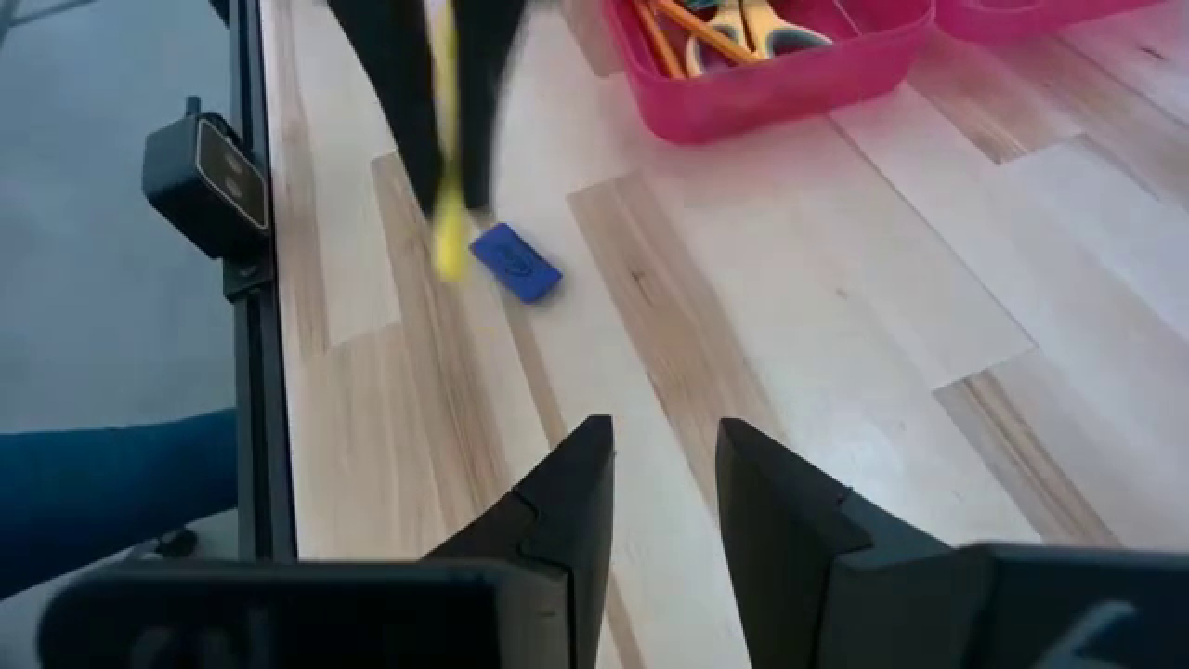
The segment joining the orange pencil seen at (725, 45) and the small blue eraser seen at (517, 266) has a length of 6 inches.
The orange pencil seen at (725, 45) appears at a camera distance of 12 inches.
